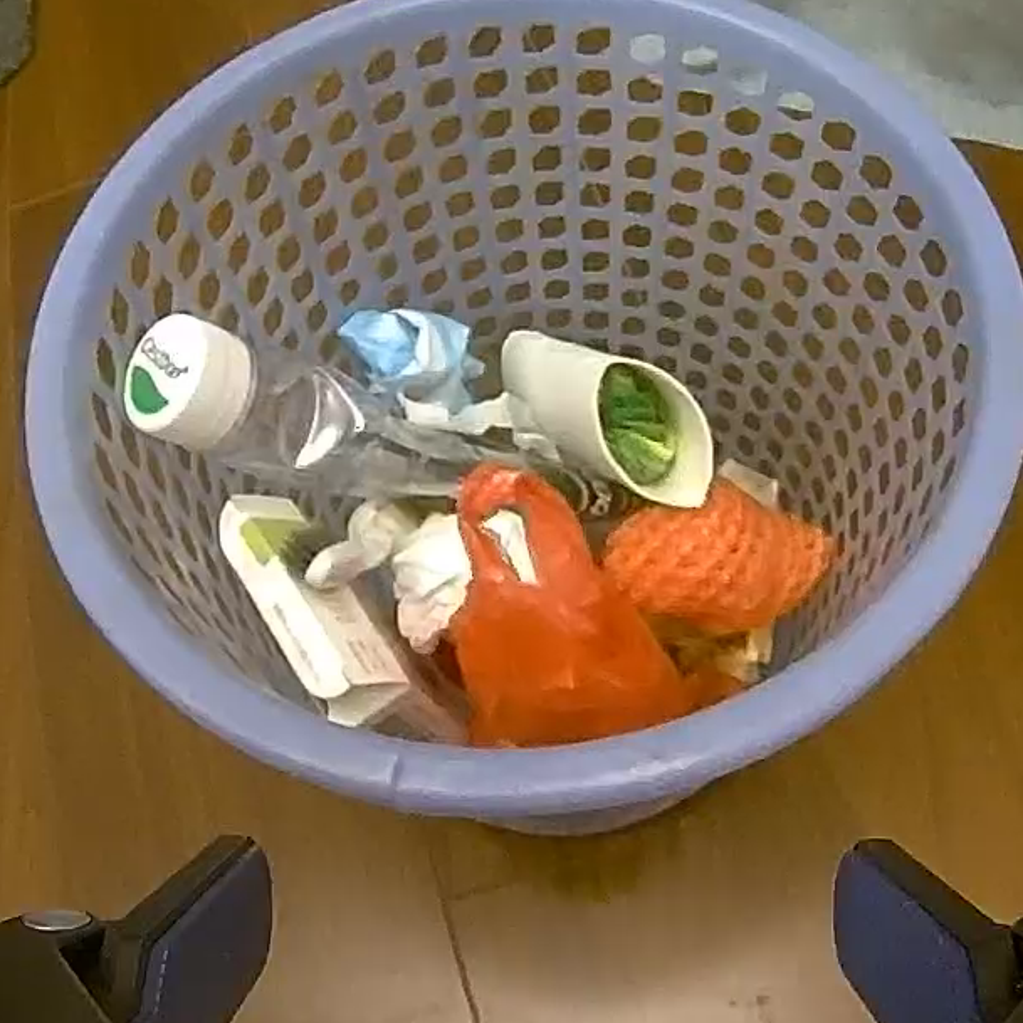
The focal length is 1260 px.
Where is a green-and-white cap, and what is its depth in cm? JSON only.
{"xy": [219, 392], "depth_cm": 32.4}
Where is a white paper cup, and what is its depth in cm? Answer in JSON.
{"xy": [605, 405], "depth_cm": 36.6}
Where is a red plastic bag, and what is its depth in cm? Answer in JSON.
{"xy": [556, 624], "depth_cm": 32.4}
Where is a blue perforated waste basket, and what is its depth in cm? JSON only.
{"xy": [823, 187], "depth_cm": 35.3}
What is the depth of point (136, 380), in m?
0.32
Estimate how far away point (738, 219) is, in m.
0.38
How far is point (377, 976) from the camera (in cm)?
42.0
